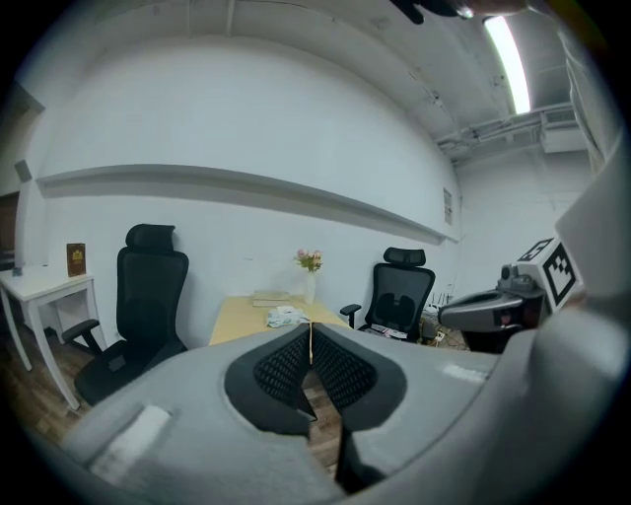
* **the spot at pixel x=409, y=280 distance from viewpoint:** 44 inches
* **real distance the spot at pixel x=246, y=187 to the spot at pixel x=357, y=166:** 33 inches
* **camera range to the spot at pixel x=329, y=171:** 38 inches
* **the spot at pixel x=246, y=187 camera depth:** 36 inches
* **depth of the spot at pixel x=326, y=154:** 38 inches
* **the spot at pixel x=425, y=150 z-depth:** 64 inches
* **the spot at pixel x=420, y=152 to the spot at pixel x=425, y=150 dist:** 9 inches
